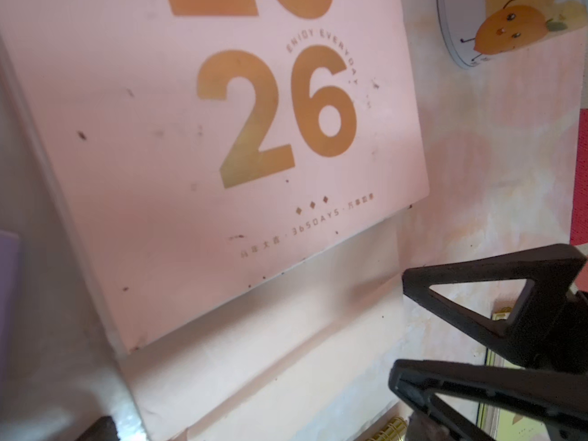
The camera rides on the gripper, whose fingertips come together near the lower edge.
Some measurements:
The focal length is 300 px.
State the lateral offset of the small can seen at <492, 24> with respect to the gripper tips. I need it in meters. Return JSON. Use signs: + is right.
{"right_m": 0.132}
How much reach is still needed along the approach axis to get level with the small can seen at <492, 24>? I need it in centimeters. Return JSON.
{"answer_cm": 14.4}
